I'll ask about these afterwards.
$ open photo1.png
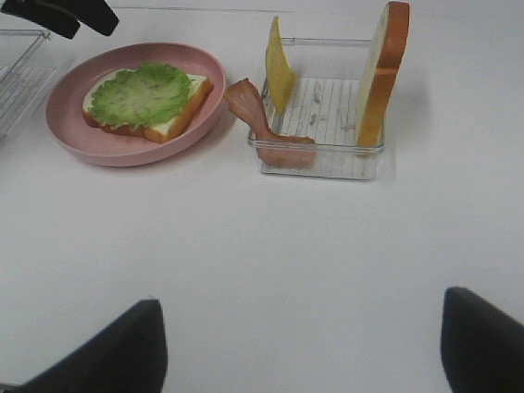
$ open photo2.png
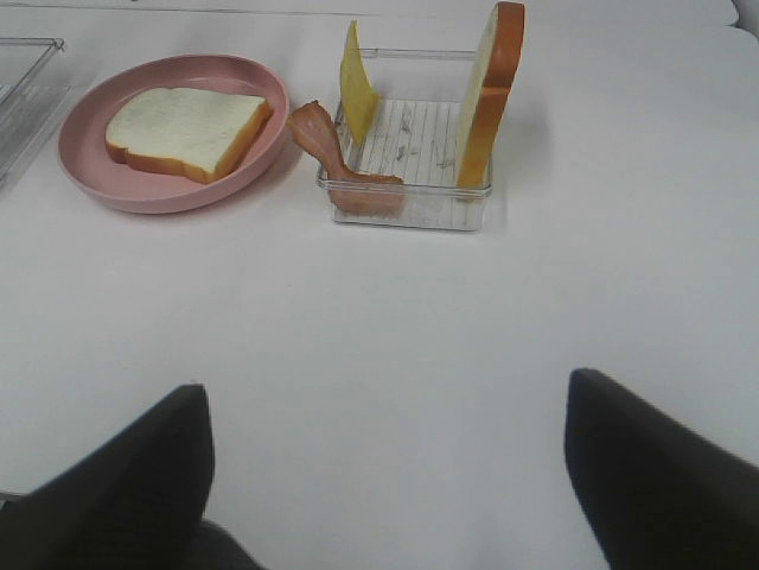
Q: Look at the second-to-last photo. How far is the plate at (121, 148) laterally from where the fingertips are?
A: My estimate is 18 cm to the left.
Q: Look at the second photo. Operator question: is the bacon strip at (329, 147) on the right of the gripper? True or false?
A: false
